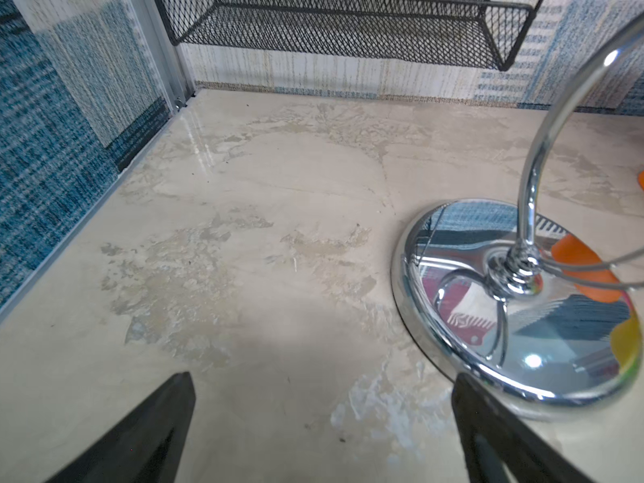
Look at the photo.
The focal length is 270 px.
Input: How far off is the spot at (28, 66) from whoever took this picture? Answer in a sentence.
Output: The distance between the lens and the spot at (28, 66) is 0.236 m.
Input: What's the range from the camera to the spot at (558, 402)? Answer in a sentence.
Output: The spot at (558, 402) sits 0.143 m from the camera.
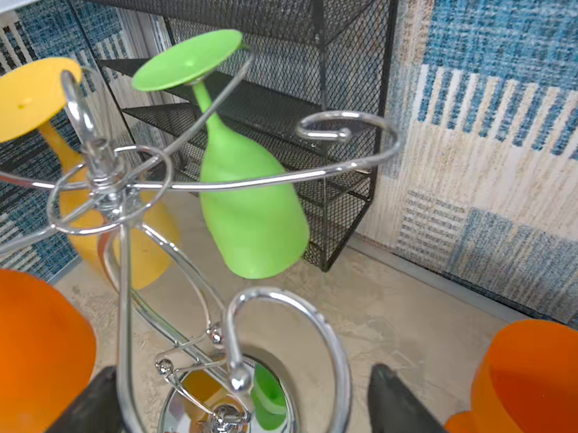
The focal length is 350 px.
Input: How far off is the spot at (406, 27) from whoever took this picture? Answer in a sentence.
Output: The distance between the lens and the spot at (406, 27) is 0.348 m.
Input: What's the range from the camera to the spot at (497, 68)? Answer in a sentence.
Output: The spot at (497, 68) sits 0.334 m from the camera.
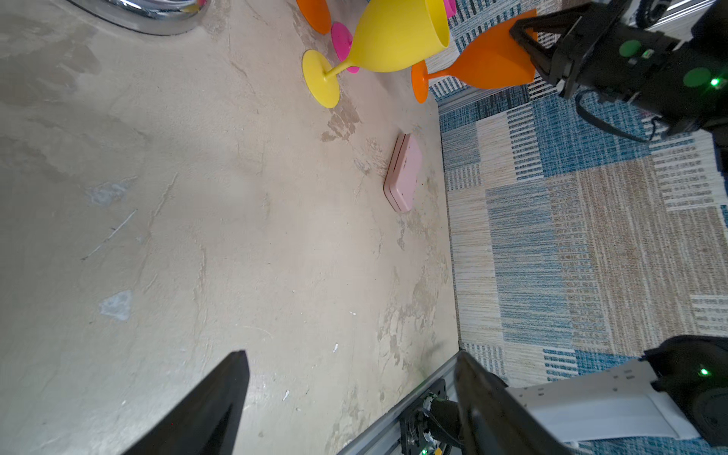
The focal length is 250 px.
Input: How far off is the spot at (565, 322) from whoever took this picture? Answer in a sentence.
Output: The distance between the lens and the spot at (565, 322) is 0.616 m.
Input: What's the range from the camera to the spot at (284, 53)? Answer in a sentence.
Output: The spot at (284, 53) sits 0.316 m from the camera.
